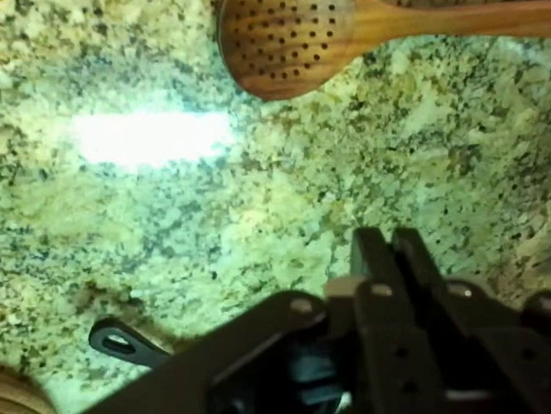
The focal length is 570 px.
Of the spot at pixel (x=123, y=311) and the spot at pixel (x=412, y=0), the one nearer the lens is the spot at pixel (x=412, y=0).
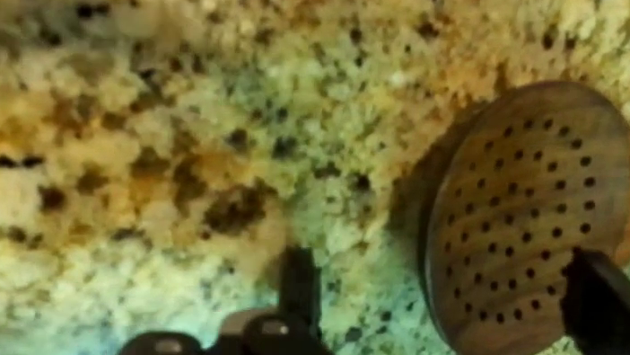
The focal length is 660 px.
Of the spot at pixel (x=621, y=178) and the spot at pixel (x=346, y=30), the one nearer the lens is the spot at pixel (x=346, y=30).
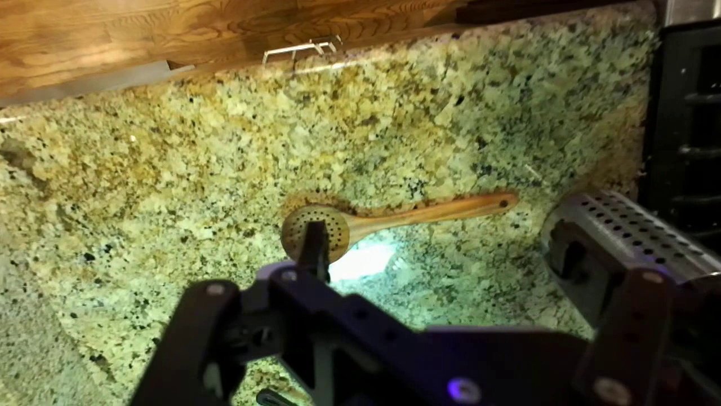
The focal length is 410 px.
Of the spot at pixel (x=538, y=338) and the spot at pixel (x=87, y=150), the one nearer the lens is the spot at pixel (x=538, y=338).
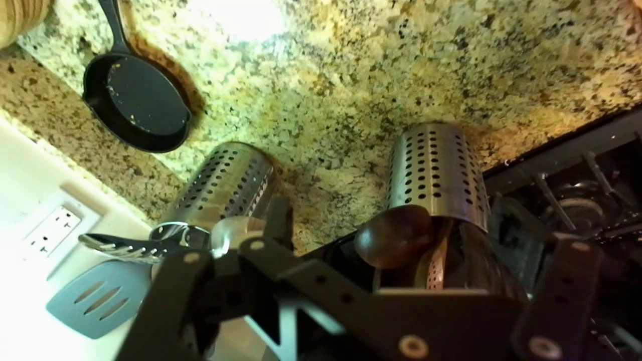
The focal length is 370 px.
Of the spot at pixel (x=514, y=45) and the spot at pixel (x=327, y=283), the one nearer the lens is the spot at pixel (x=327, y=283).
